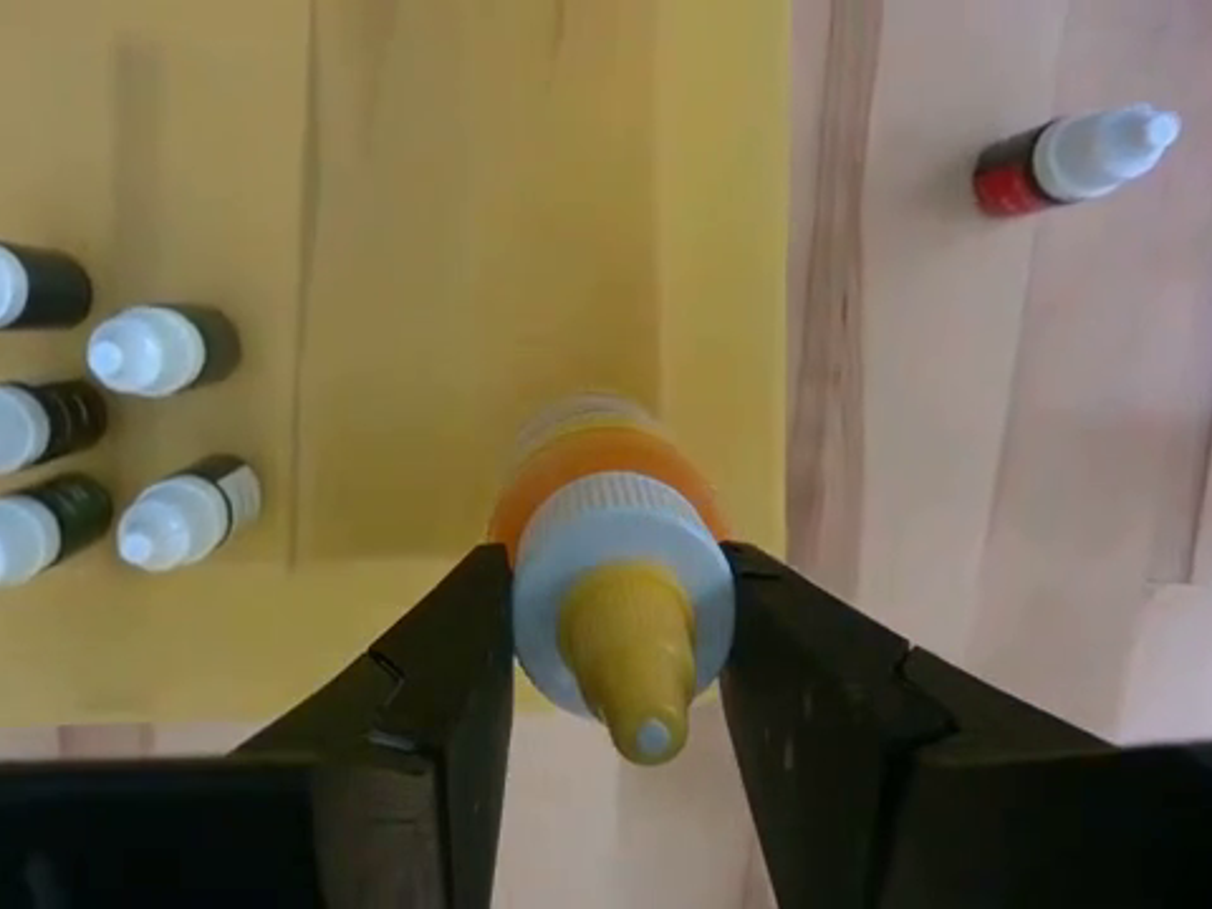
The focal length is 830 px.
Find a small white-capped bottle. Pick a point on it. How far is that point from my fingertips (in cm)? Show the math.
Where the fingertips would meet: at (633, 594), depth ≈ 10.9 cm
Small white-capped bottle: at (193, 506), depth ≈ 16.4 cm
Forward = object depth - fingertip depth = 16.4 - 10.9 = 5.5 cm
Right of the fingertips ≈ -8.3 cm
Down from the fingertips ≈ -0.8 cm
Distance = √(forward² + right² + down²) = √(5.5² + (-8.3)² + (-0.8)²) = 10.0 cm
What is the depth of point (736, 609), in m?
0.093
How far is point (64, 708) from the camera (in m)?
0.206
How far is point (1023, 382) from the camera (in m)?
0.204
